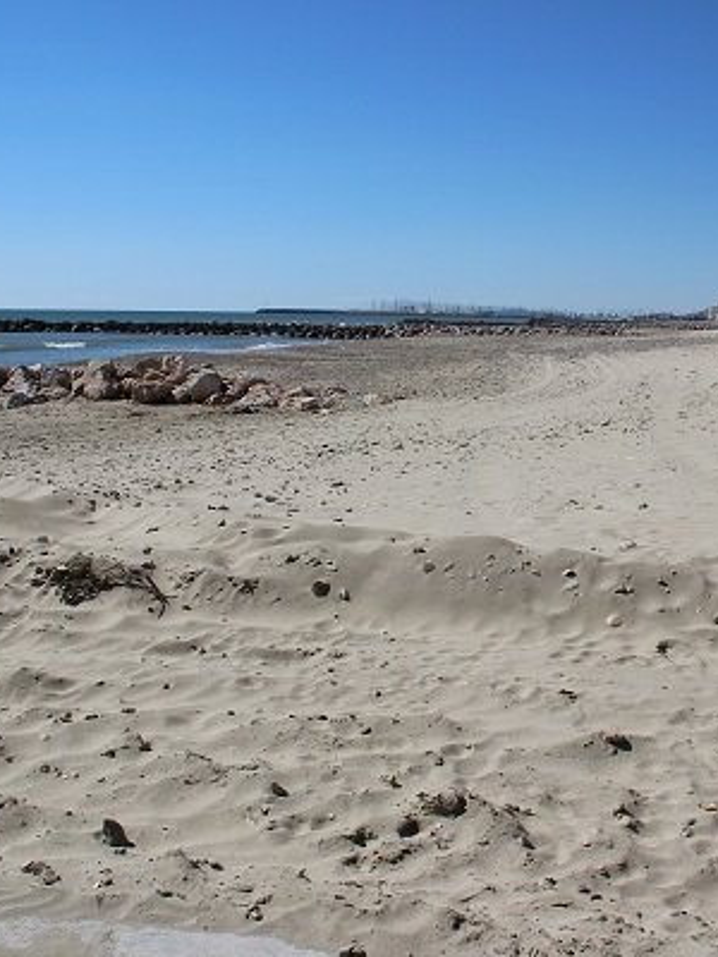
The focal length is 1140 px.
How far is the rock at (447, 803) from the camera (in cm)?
430.9
